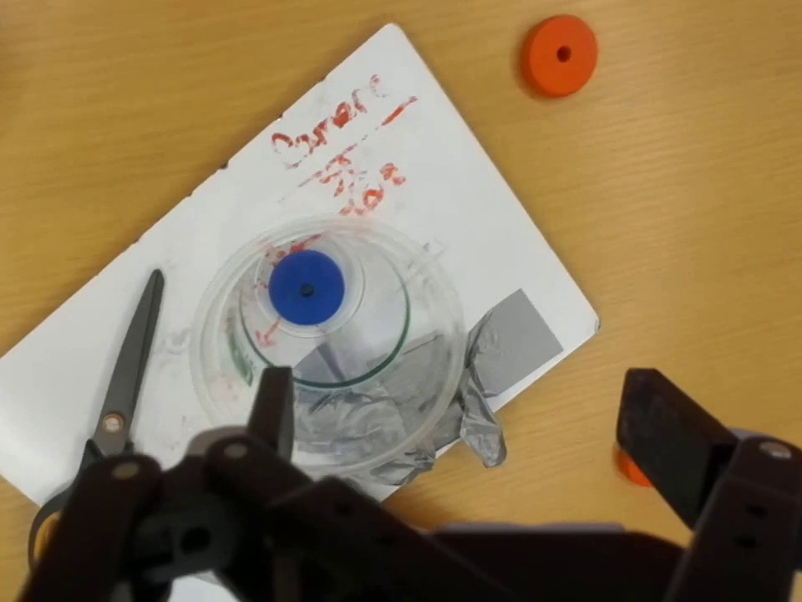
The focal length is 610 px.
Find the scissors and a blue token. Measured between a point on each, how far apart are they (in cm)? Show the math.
Scissors: pixel (116, 416), depth ≈ 31.2 cm
Blue token: pixel (305, 287), depth ≈ 30.5 cm
Difference in the image plane ≈ 11.7 cm
Depth difference = 31.2 - 30.5 = 0.7 cm
Straight-line distance = sqrt(difference in the image plane^2 + depth difference^2) = sqrt(11.7^2 + 0.7^2) = 11.7 cm
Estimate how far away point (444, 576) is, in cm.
7.6
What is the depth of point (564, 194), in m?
0.326
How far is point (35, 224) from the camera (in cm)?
29.7
